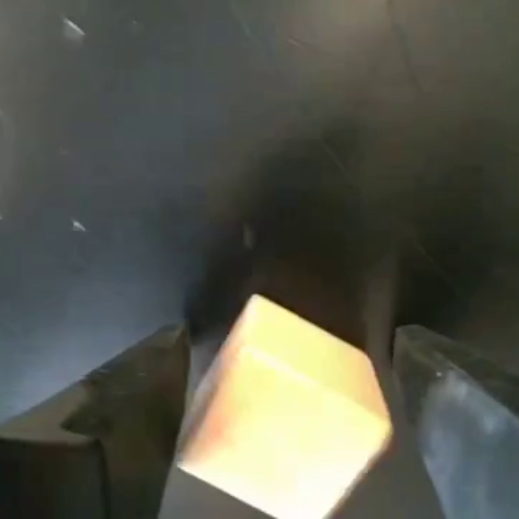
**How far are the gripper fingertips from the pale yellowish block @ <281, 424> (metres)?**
about 0.030 metres

